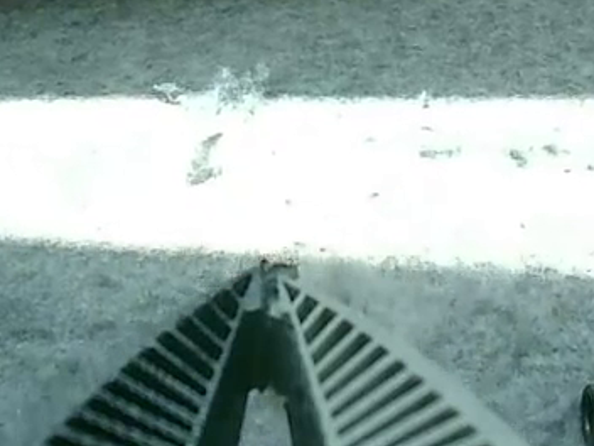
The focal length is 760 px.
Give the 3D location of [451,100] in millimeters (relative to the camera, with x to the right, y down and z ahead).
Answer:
(62, -49, 302)

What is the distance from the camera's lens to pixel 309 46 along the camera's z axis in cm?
32.9

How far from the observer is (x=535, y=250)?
0.254m

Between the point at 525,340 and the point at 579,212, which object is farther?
the point at 579,212

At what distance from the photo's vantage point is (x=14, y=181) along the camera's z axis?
0.292 meters

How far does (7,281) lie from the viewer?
10.36 inches

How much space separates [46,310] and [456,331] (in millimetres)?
133

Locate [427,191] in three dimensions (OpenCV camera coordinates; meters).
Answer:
(0.047, -0.011, 0.273)

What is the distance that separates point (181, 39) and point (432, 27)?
0.113 meters

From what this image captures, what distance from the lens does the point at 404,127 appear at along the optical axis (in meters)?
0.294

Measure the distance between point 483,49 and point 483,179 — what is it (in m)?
0.074

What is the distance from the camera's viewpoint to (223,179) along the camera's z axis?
11.20 inches

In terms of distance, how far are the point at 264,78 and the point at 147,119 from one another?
0.168ft

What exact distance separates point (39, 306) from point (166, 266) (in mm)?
43

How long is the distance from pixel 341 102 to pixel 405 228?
0.226 feet

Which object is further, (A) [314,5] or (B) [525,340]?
(A) [314,5]

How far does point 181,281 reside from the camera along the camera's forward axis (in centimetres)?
25.8

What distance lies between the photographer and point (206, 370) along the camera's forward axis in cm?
10.6

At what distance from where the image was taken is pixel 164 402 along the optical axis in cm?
9.7

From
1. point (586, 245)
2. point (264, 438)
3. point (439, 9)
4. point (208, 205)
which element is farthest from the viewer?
point (439, 9)

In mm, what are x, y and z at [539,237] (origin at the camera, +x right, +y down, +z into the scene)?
(82, 5, 258)

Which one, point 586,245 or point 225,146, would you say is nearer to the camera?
point 586,245

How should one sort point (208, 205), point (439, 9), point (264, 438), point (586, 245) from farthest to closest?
point (439, 9) > point (208, 205) > point (586, 245) > point (264, 438)
